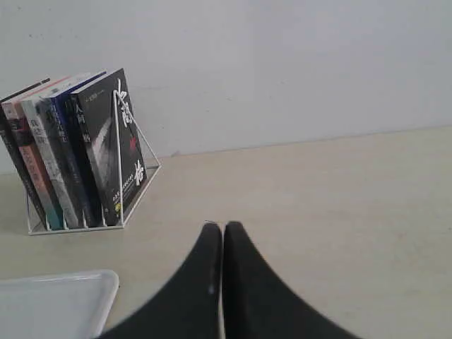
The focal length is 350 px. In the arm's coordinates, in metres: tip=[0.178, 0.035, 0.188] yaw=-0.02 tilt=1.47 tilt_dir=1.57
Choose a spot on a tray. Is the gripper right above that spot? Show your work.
Tray: at (49, 304)
Spot straight below the gripper: below the picture
Error right in the picture ~ -0.242 m
Error up in the picture ~ 0.191 m
Picture right, in the arm's axes = (cos(yaw), sin(yaw)) = (cos(-0.02), sin(-0.02)) = (1.000, -0.020)
Picture up, in the arm's axes = (-sin(yaw), cos(yaw)) = (0.020, 1.000)
Move = error right * picture right + error up * picture up = -0.242 * (1.000, -0.020) + 0.191 * (0.020, 1.000) = (-0.238, 0.196) m
Target = tip + move = (0.178, 0.035) + (-0.238, 0.196) = (-0.060, 0.231) m
Length of the move = sqrt((-0.238)**2 + 0.196**2) = 0.308 m
Lined up (within 0.02 m)? 0.308 >= 0.02, so no
